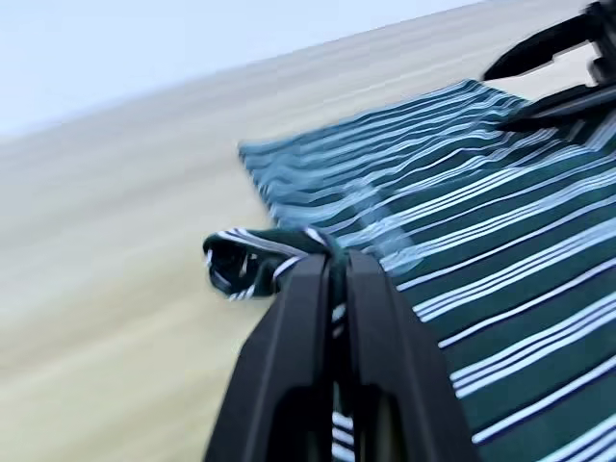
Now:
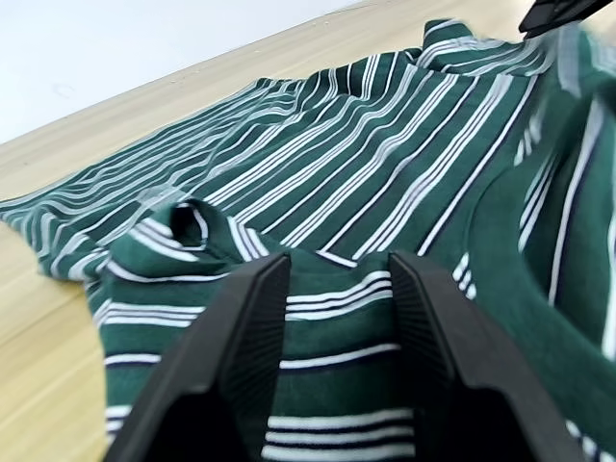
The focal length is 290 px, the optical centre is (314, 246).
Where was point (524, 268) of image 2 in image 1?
out of view
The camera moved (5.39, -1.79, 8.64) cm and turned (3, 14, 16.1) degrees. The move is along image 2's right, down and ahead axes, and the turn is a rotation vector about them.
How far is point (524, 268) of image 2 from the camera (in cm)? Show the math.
Same point in image 1: out of view, so can't triangulate
Estimated depth ≈ 10.6 cm
